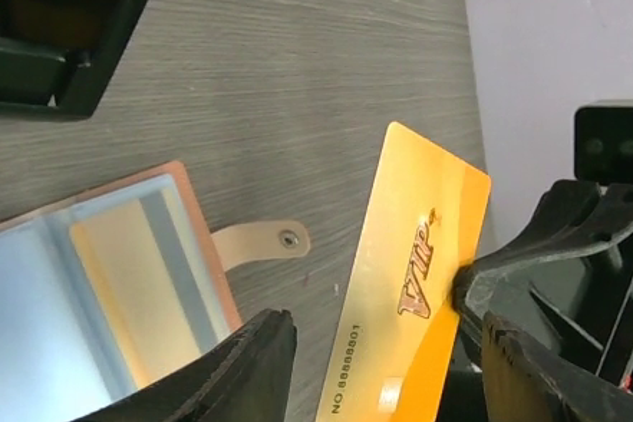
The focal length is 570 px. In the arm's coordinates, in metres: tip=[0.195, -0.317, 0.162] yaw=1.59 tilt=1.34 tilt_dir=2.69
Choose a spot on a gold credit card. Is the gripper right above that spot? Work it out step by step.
Gold credit card: at (429, 198)
Spot straight below the gripper: (355, 328)
Offset right in the image: about 0.016 m
Offset up in the image: about 0.038 m
Image right, in the arm's axes = (cos(yaw), sin(yaw)) = (cos(1.59), sin(1.59)) = (-0.019, 1.000)
Image up, in the arm's axes = (-sin(yaw), cos(yaw)) = (-1.000, -0.019)
Move = offset right * image right + offset up * image up = 0.016 * (-0.019, 1.000) + 0.038 * (-1.000, -0.019) = (-0.038, 0.015) m
Goal = tip + move = (0.195, -0.317) + (-0.038, 0.015) = (0.157, -0.302) m
Distance to move = sqrt((-0.038)^2 + 0.015^2) = 0.041 m
Lined up (within 0.02 m)? 0.041 >= 0.02, so no
